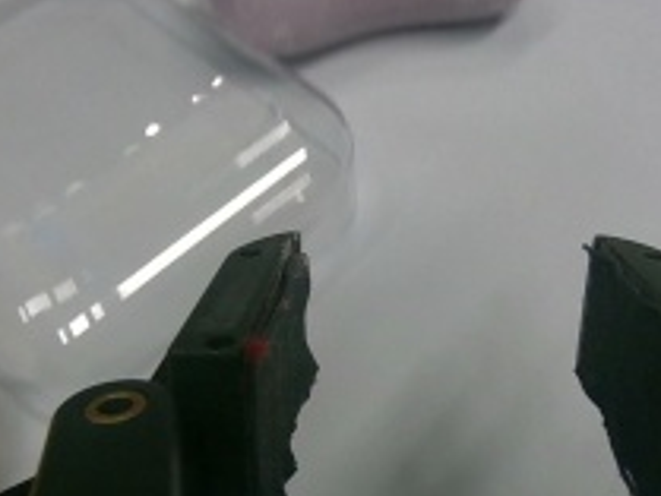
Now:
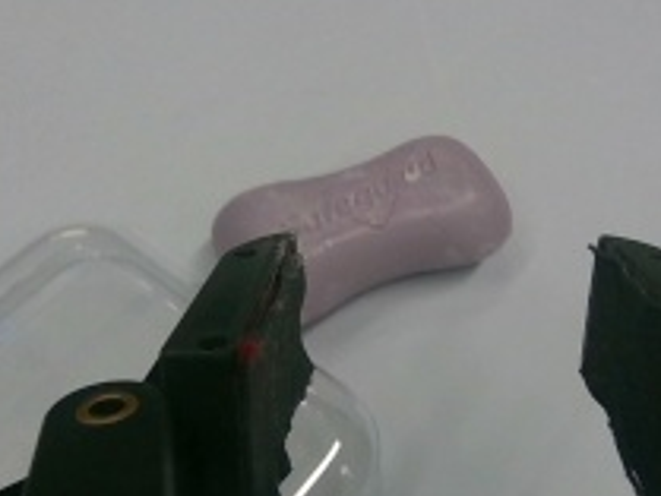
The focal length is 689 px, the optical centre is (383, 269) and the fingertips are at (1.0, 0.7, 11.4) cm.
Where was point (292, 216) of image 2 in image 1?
out of view
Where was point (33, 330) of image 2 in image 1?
[5, 45]
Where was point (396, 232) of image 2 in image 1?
out of view
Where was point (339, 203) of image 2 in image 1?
out of view
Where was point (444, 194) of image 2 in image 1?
out of view
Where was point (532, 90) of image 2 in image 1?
out of view
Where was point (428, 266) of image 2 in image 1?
[442, 14]
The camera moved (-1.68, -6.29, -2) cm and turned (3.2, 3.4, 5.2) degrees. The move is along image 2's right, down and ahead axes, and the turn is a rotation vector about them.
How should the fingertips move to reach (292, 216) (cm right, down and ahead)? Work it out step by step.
Match in image 1: out of view, so can't triangulate
Depth by eye ≈ 20.5 cm
Right of the camera = (x - centre x) * depth / focal length = (292 - 383) * 20.5 / 689 = -2.7 cm
Down from the camera = (y - centre y) * depth / focal length = (216 - 269) * 20.5 / 689 = -1.6 cm
From the fingertips = (right, down, depth) - fingertips = (-2.7, -1.6, 20.5) - (1.0, 0.7, 11.4) = (-3.7, -2.3, 9.1) cm
Between the fingers? no
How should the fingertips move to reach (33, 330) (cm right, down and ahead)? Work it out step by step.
Match in image 1: (5, 45)
Lens distortion: small
Corrected for the turn = (5, 45) rotated by (-3.2, -3.4, -5.2) degrees = (-61, 117)
Disparity in y = 117 - 330 = -213 px
Pixels from centre = 117 - 269 = -152 px
Depth = (focal length * move down - pixels from centre * move ahead) / disparity = (689 * (-6.29) - (-152) * (-2)) / (-213) = (-4333.81 - 304) / (-213) = -4637.81 / (-213) = 21.8 cm
Right of the camera = (x - centre x) * depth / focal length = (33 - 383) * 21.8 / 689 = -11.1 cm
Down from the camera = (y - centre y) * depth / focal length = (330 - 269) * 21.8 / 689 = 1.9 cm
From the fingertips = (right, down, depth) - fingertips = (-11.1, 1.9, 21.8) - (1.0, 0.7, 11.4) = (-12.1, 1.2, 10.4) cm
Between the fingers? no
